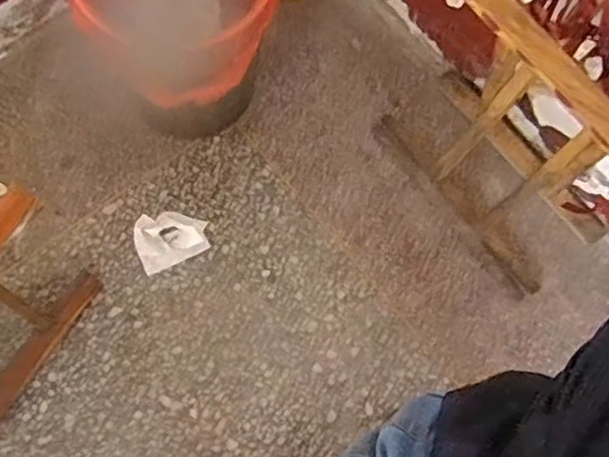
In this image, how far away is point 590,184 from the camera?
0.91m

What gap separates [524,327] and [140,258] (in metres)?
0.55

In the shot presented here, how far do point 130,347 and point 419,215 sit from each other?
0.45m

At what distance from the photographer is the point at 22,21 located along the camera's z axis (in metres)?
0.95

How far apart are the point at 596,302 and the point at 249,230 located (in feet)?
1.64

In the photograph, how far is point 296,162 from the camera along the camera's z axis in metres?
0.96

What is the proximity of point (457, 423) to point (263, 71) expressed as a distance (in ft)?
2.32

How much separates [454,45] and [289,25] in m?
0.25

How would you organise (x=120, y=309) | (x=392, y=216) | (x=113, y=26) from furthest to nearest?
(x=392, y=216), (x=120, y=309), (x=113, y=26)

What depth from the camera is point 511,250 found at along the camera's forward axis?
0.93m

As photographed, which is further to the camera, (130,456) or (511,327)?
(511,327)

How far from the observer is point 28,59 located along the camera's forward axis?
0.95 meters

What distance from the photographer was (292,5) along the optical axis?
1.03m

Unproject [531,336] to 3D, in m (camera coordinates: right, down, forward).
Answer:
(0.317, 0.154, 0.910)

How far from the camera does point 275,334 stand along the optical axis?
85.8cm

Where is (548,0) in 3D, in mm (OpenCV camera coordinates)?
(250, -233, 707)

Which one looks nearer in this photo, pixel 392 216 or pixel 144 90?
pixel 144 90

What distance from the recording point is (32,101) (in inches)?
37.12

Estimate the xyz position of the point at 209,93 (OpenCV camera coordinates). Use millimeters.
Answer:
(-117, -163, 775)

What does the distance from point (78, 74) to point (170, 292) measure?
1.210 ft

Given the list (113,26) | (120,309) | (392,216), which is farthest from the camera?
(392,216)

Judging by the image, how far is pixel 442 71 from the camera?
100.5 centimetres

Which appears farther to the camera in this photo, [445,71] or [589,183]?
[445,71]
